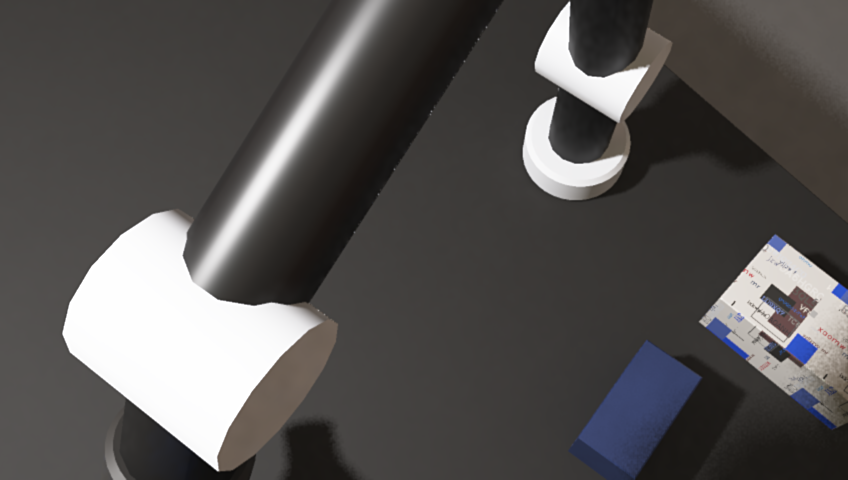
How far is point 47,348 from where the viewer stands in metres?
0.757

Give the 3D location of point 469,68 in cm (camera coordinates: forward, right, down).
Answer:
(84.9, 4.0, -15.1)

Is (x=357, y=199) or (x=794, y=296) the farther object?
(x=794, y=296)

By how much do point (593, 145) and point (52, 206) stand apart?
44.7 centimetres

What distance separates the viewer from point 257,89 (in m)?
0.842

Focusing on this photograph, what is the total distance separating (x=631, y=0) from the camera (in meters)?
0.538

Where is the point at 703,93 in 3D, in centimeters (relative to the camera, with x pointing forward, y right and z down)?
(190.8, 55.3, -29.0)

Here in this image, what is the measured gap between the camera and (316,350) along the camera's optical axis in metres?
0.344

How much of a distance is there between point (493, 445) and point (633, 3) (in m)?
0.348

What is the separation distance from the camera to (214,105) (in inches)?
32.94

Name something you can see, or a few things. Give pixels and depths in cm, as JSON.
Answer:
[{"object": "block", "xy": [635, 414], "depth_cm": 67.7}]

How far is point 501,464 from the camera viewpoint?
0.721 meters

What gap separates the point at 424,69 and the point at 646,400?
1.417 ft

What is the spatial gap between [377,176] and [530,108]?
52.6 cm

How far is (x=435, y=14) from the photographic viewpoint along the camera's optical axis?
12.20 inches

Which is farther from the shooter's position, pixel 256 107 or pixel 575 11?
pixel 256 107

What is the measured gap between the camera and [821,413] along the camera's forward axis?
0.721 metres

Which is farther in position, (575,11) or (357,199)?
(575,11)
